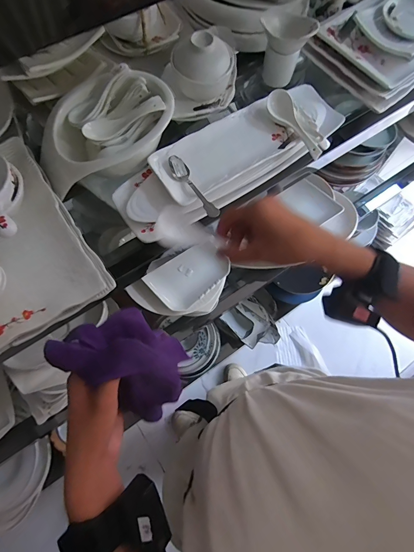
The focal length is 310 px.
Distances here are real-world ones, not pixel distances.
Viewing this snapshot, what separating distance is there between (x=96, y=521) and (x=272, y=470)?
0.574 feet

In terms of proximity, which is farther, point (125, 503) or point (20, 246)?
point (20, 246)

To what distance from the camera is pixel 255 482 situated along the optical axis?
0.884 feet

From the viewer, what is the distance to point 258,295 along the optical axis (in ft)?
4.32

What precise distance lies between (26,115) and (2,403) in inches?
25.90

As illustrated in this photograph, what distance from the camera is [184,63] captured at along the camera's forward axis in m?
0.53

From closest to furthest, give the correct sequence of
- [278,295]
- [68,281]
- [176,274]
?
[68,281] < [176,274] < [278,295]

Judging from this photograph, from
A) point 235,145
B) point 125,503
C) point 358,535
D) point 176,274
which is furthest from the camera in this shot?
point 176,274

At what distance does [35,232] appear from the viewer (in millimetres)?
494

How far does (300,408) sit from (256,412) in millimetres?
61

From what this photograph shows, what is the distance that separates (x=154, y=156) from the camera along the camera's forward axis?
0.53 m

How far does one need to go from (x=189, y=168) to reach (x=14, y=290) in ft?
1.11

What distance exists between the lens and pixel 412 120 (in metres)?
1.04

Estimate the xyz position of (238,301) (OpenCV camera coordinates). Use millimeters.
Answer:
(135, 109, 1311)

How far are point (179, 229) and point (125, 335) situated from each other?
138 millimetres

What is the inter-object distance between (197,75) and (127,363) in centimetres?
48.8

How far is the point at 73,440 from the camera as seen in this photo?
307 millimetres

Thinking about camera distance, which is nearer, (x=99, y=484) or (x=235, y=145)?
(x=99, y=484)

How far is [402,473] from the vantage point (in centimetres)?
18.8

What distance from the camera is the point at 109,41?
66.2 cm

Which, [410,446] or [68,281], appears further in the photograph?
[68,281]

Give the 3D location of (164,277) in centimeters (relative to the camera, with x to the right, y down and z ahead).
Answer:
(-10.0, 0.5, 72.2)

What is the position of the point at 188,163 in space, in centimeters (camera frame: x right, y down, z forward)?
(-3.1, -19.4, 53.1)
